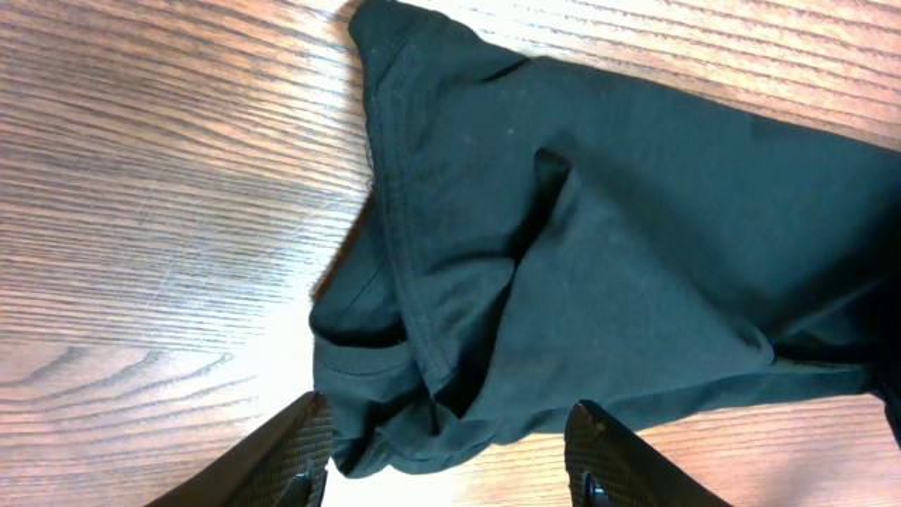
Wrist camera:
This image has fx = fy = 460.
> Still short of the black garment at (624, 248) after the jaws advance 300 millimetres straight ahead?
no
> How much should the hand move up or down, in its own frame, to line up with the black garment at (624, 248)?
down by 27 millimetres
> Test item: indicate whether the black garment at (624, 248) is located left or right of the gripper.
right
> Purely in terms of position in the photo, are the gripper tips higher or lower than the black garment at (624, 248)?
lower
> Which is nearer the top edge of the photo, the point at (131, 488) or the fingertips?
the fingertips
